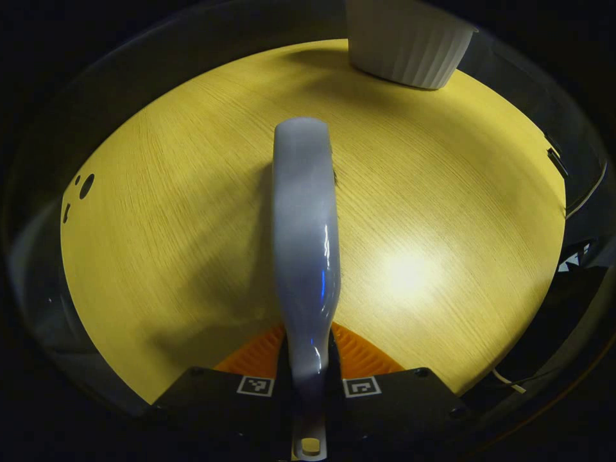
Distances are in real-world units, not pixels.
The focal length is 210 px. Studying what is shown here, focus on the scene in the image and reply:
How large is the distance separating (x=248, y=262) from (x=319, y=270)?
8.2 cm

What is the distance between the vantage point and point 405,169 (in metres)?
0.169

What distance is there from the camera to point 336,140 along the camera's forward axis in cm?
17.6

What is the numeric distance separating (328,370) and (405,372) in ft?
0.129

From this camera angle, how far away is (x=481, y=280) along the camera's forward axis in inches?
5.68

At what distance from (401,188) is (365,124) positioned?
0.088 metres

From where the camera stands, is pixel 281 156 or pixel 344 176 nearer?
pixel 281 156

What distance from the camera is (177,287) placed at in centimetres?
15.1

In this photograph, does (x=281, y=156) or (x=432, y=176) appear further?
(x=432, y=176)

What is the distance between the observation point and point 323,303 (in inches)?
3.65

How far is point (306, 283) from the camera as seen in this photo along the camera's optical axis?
3.64 inches

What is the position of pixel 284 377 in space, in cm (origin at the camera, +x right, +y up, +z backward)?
(-1.2, -7.9, -7.3)

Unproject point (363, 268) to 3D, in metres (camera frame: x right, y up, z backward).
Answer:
(0.043, -0.033, -0.152)

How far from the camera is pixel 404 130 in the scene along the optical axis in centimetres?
18.0

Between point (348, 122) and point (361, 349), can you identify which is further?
point (348, 122)

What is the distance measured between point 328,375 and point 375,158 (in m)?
0.193

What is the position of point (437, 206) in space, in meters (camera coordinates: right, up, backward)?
(0.121, 0.027, -0.161)

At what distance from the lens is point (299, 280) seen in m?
0.093

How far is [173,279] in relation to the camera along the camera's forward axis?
0.500ft

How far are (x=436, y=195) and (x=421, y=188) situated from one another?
0.018 meters

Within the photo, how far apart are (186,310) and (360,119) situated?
0.905 feet
